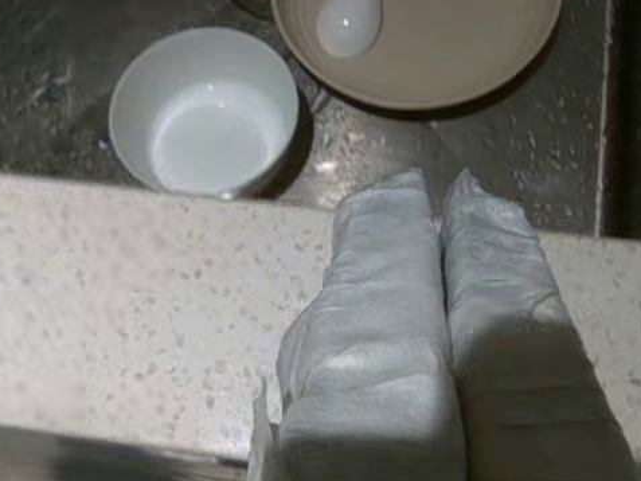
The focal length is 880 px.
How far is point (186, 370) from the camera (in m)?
0.340
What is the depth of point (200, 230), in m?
0.358
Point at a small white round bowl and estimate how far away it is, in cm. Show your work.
Position in the image: (203, 98)
Edges: (111, 99), (295, 122)
Size in the image = sqrt((295 - 111)**2 + (122 - 99)**2) = 185 px
True size ~ 12.7 cm
Distance from the camera = focal length * true size / size in the image = 880 * 12.7 / 185 = 60.4 cm
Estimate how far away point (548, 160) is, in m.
0.611
